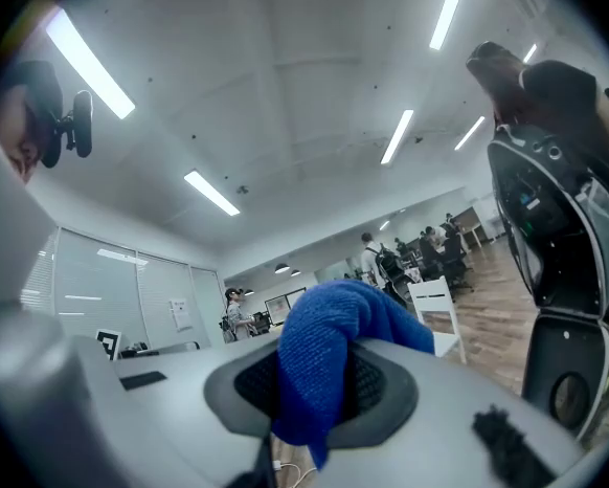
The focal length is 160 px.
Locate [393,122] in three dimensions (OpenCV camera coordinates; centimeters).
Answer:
(189.2, -271.5, 266.6)

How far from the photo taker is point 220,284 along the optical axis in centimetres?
345.6

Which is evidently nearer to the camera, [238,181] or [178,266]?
[178,266]

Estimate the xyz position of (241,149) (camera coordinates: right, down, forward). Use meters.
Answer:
(-1.147, -1.696, 2.531)

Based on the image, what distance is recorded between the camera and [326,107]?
224.6cm

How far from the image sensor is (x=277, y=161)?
10.114 feet

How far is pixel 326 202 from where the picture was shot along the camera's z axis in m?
3.901

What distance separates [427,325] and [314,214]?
126.87 inches

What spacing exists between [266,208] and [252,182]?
0.819 metres

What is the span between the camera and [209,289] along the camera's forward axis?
3015 mm

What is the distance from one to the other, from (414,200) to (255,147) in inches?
161.80

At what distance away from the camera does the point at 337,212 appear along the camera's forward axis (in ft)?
12.468

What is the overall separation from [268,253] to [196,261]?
5.271 feet

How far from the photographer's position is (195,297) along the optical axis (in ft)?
8.082

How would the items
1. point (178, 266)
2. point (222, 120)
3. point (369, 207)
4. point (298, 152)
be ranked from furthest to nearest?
point (369, 207), point (298, 152), point (178, 266), point (222, 120)

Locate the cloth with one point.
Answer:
(329, 329)

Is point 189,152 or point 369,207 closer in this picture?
point 189,152

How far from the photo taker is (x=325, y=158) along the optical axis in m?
3.398
